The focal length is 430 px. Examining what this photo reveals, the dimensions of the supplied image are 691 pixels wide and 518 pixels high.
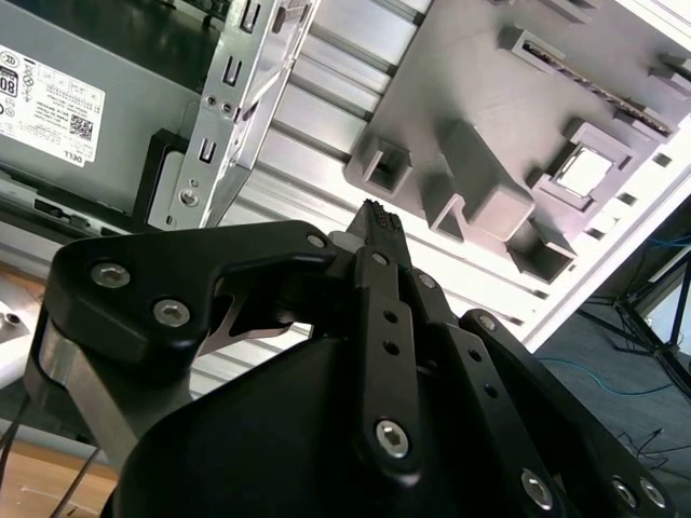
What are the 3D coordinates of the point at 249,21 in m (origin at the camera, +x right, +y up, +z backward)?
(-0.036, 0.091, -0.163)

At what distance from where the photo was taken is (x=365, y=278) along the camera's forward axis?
0.107 meters

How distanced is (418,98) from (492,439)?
1.012 feet

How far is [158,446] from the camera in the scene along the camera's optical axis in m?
0.056

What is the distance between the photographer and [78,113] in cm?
20.0

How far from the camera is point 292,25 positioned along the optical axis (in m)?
0.221

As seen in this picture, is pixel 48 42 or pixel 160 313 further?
pixel 48 42

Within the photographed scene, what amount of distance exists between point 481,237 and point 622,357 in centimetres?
159.1

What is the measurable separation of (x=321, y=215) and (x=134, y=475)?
13.89 inches

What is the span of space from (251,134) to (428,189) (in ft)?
0.517

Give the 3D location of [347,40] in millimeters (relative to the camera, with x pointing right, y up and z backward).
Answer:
(2, 163, -320)

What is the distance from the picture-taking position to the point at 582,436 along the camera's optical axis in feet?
0.282

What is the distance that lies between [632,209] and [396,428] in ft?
1.352

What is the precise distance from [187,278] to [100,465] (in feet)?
3.341

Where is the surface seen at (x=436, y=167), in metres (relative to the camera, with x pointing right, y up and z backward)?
(0.078, 0.076, -0.364)

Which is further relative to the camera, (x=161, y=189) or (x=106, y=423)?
(x=161, y=189)

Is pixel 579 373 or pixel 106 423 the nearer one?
pixel 106 423

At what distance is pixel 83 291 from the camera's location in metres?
0.069

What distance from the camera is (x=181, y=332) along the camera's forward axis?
7.1 cm

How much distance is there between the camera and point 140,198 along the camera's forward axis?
0.684ft

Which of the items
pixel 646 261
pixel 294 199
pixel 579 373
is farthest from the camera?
pixel 579 373

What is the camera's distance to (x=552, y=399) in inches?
3.78

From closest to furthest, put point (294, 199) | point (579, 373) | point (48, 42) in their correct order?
1. point (48, 42)
2. point (294, 199)
3. point (579, 373)
